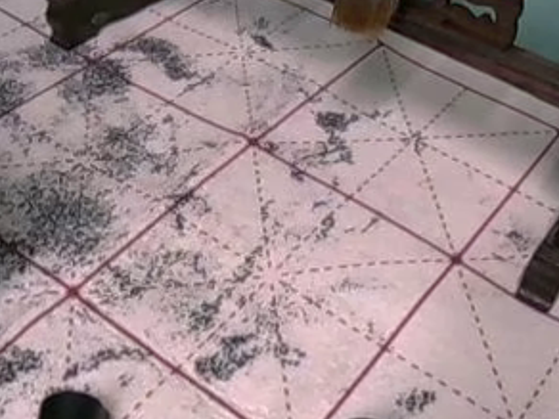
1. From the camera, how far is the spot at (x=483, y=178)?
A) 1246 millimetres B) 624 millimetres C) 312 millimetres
C
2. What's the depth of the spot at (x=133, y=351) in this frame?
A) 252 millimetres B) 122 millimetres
A
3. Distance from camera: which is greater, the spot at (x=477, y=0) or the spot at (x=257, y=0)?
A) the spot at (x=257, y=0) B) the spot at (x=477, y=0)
A
